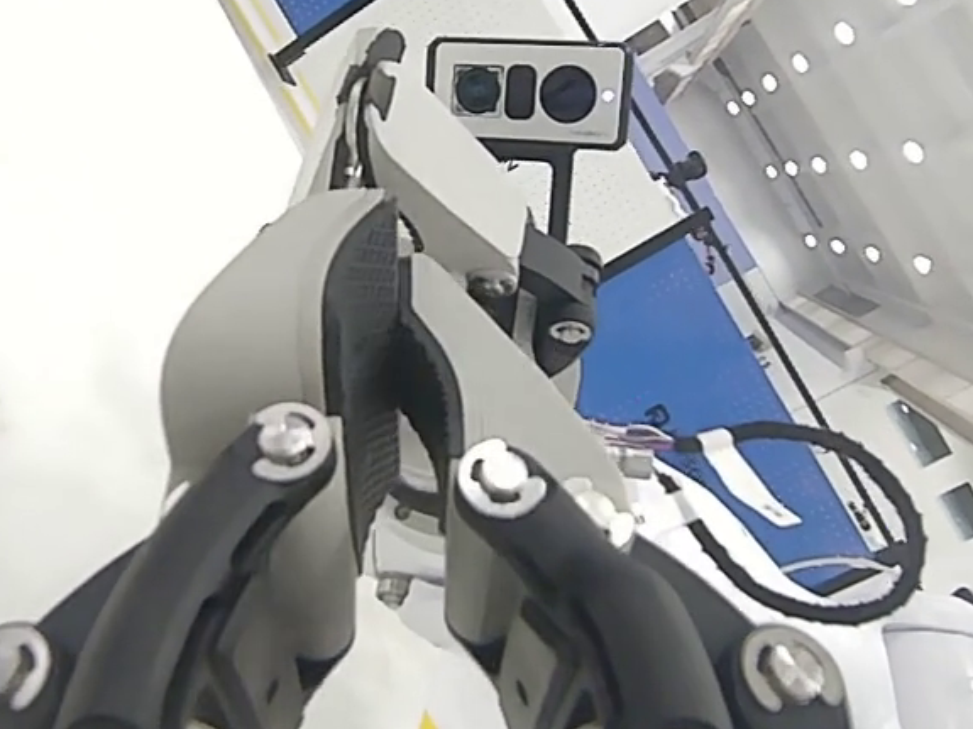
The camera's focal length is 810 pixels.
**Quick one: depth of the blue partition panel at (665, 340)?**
3225 millimetres

